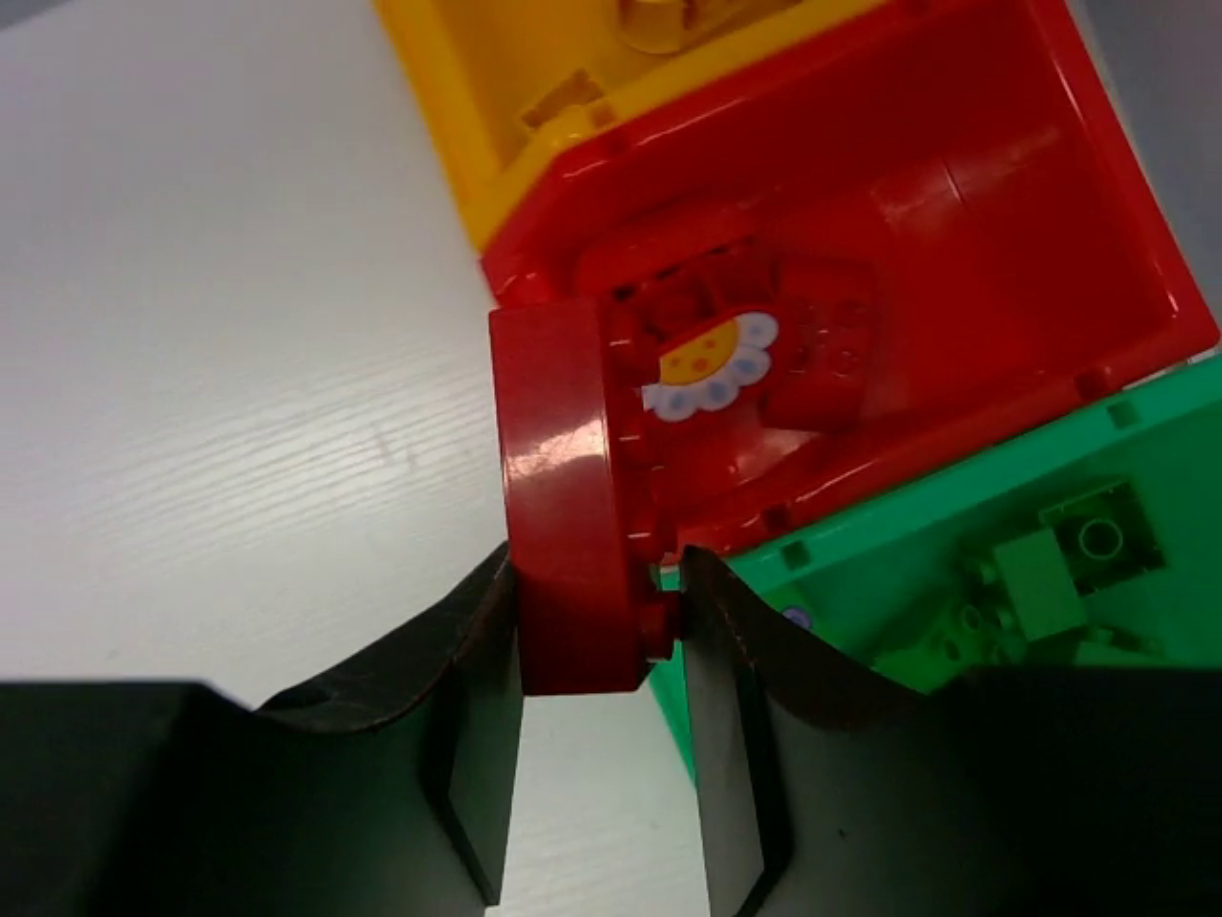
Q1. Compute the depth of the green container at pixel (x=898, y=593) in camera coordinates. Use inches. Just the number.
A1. 10.2

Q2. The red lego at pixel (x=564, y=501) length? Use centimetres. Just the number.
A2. 6.6

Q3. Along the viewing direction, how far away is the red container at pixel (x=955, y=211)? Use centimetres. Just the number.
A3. 26.5

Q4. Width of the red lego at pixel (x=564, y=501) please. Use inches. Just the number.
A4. 1.0

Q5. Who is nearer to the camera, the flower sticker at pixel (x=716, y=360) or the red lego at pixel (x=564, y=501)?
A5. red lego

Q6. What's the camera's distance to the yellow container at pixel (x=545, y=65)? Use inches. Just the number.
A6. 10.9

